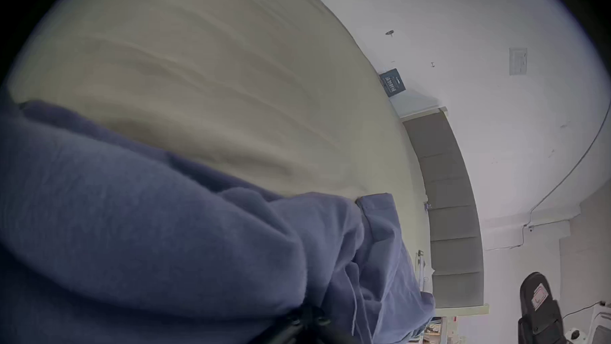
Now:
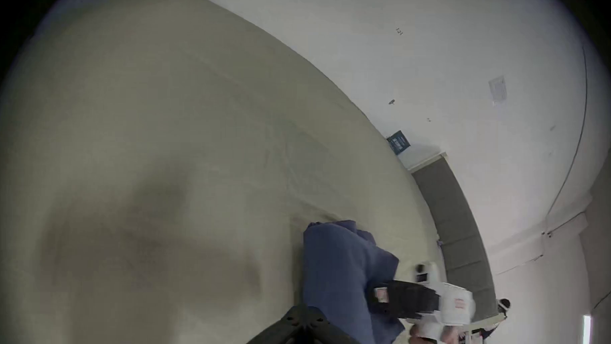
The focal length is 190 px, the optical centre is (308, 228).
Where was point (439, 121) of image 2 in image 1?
[444, 71]
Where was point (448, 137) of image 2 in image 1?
[451, 92]
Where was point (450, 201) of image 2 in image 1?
[444, 161]
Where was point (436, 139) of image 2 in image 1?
[437, 90]
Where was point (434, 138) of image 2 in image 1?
[435, 89]
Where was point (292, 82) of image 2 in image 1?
out of view
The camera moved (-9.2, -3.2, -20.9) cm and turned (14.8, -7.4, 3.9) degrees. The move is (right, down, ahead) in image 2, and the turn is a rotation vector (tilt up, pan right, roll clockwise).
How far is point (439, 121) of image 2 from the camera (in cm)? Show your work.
In image 1: (444, 71)
Lens distortion: too large to triangulate
Depth by eye ≈ 94.1 cm
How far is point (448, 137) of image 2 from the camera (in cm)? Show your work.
In image 1: (451, 92)
Lens distortion: too large to triangulate
Depth by eye ≈ 104.2 cm
